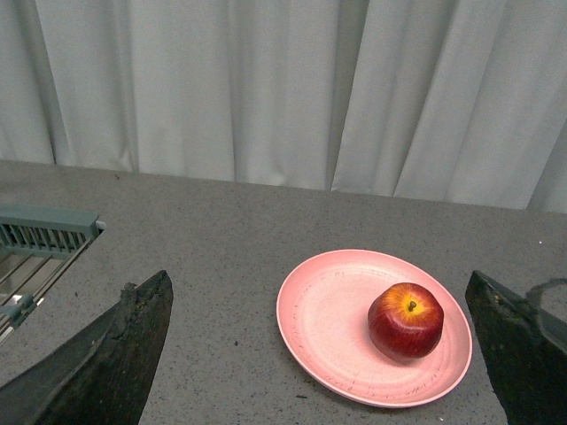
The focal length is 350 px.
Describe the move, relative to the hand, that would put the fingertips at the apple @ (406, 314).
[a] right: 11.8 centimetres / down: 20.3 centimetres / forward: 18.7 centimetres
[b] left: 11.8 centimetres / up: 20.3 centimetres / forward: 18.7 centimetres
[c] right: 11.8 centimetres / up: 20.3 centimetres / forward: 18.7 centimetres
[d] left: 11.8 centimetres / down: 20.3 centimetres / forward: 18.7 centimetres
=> [a] right: 11.8 centimetres / down: 20.3 centimetres / forward: 18.7 centimetres
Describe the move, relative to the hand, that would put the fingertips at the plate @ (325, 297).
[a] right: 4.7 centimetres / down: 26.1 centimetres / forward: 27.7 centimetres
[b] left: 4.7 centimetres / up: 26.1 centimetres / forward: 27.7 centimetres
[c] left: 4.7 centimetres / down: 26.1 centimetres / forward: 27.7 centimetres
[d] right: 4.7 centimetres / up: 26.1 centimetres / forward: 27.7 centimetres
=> [a] right: 4.7 centimetres / down: 26.1 centimetres / forward: 27.7 centimetres
